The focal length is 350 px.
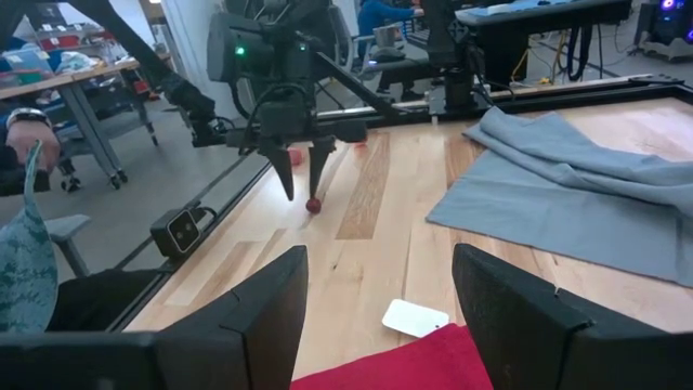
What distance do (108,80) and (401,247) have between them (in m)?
4.176

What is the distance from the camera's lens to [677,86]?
622 mm

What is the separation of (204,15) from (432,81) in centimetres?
340.6

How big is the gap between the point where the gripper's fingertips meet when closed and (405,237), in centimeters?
29.8

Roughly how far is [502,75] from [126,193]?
3109mm

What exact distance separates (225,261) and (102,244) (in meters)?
2.386

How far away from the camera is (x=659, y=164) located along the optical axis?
0.409 metres

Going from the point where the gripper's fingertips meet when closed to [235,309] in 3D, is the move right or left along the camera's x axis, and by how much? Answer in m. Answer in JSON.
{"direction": "left", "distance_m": 0.031}

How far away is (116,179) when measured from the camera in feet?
10.638

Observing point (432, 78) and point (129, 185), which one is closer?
point (432, 78)

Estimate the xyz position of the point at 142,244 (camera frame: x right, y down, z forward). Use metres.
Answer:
(-1.285, 0.297, 2.182)

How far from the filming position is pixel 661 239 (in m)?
0.321

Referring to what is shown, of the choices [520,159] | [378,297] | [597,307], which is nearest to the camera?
[597,307]

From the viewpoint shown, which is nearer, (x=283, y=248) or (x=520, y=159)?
(x=283, y=248)

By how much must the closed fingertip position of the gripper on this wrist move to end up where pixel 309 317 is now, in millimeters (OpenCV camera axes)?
(-45, 91, 209)

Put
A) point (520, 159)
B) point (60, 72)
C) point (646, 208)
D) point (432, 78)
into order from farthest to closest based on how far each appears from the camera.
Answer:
point (60, 72)
point (432, 78)
point (520, 159)
point (646, 208)

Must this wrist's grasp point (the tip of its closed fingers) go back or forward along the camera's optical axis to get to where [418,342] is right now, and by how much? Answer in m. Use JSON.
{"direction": "forward", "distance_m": 0.157}

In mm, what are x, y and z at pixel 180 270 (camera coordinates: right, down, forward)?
(-201, 88, 420)

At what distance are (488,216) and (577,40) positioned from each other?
1.191 metres

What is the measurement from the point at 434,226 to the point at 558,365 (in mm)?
353

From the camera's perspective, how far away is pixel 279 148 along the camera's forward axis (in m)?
0.457

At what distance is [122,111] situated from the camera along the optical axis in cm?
364.0

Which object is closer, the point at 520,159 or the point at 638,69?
the point at 520,159

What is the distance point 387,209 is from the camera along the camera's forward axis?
460 mm

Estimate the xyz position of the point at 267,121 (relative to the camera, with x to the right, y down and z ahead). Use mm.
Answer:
(-90, -85, 398)

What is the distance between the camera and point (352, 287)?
0.344m

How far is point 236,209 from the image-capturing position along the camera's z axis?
1.760 ft
